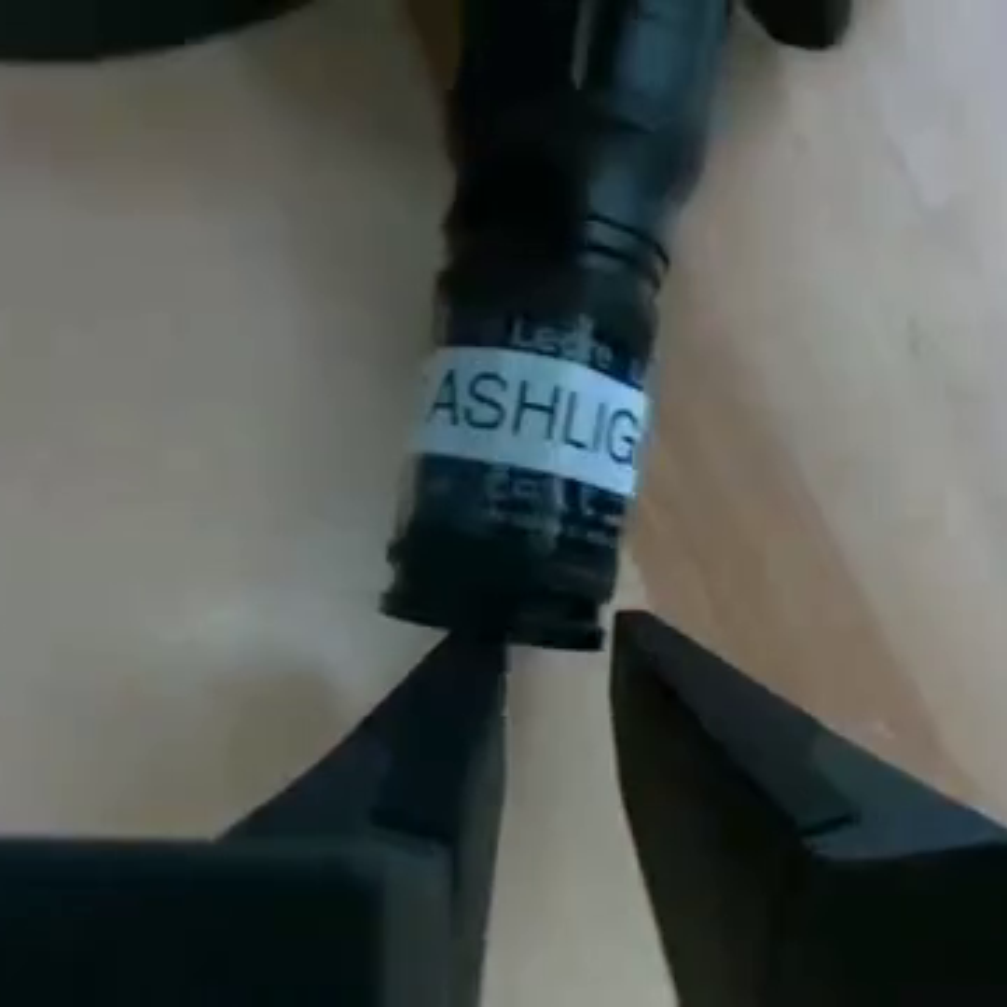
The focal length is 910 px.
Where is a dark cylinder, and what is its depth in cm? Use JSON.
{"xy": [588, 74], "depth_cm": 9.7}
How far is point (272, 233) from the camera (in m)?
0.133
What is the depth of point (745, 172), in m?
0.133
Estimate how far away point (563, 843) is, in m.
0.122
